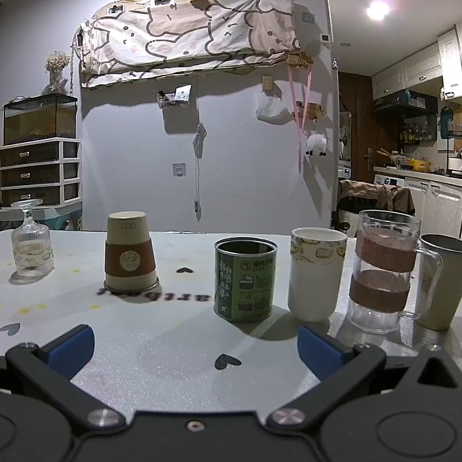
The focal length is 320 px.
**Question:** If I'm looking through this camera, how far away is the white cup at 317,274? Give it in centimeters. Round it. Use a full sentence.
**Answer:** Along the camera's viewing axis, the white cup at 317,274 is 32 cm out.

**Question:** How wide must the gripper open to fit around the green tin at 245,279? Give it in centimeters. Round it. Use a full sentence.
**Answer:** A grasp on the green tin at 245,279 requires a jaw opening of about 7 cm.

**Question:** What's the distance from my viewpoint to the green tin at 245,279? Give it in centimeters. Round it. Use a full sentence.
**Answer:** In camera coordinates, the green tin at 245,279 has a depth of 33 cm.

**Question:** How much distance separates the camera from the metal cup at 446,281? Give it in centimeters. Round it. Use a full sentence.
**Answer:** Along the camera's viewing axis, the metal cup at 446,281 is 27 cm out.

